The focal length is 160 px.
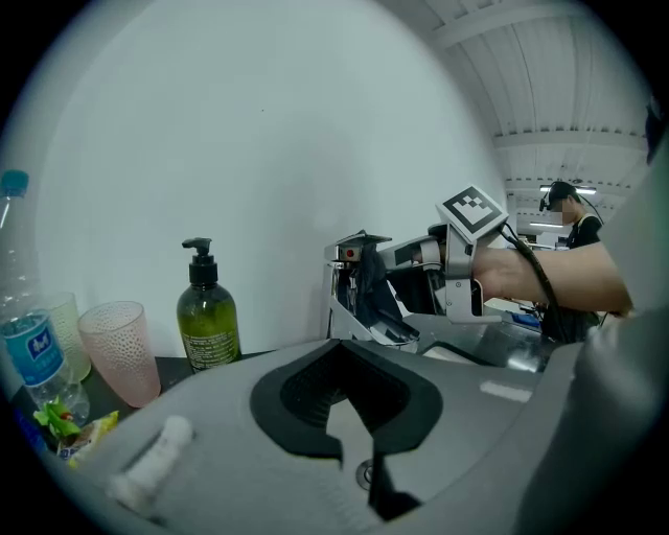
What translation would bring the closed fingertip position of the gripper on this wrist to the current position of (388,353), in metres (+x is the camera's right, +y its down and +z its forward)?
(0.023, -0.001, -0.026)

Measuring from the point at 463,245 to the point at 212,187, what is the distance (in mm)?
305

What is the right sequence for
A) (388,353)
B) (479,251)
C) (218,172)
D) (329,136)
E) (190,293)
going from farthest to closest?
(329,136), (218,172), (479,251), (190,293), (388,353)

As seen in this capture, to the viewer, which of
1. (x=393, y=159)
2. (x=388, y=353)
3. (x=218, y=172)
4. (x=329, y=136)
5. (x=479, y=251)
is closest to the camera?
(x=388, y=353)

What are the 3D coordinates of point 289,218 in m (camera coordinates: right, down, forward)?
(-0.071, -0.069, 0.225)

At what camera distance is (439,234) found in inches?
6.44

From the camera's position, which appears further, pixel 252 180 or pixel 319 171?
pixel 319 171

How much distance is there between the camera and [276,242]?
22.1 cm

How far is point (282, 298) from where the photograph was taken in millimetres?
235

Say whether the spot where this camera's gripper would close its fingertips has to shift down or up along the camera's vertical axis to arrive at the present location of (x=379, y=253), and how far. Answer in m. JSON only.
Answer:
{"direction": "up", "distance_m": 0.069}

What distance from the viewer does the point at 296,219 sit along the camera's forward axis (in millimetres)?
231

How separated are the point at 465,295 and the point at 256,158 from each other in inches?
12.18

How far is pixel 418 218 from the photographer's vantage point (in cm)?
38.7

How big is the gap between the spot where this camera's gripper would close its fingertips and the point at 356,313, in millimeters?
81

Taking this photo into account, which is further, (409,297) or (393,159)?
(393,159)

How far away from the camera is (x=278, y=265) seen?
0.227m

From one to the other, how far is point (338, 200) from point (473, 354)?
0.391m

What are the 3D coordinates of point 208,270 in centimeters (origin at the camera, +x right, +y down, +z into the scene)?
(-11.3, 0.4, 11.7)

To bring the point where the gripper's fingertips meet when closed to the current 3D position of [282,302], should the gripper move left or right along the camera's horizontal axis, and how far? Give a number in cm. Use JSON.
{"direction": "left", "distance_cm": 9.2}

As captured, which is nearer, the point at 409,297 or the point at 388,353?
the point at 388,353

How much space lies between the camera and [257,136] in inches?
6.99

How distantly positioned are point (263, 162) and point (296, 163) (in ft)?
0.162

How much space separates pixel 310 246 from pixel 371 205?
0.497 ft

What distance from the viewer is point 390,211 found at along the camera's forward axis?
33.0cm

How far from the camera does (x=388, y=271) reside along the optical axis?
0.197 m

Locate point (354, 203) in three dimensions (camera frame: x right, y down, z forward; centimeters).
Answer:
(3.4, -11.5, 28.0)

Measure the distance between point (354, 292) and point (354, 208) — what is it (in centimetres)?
16.3
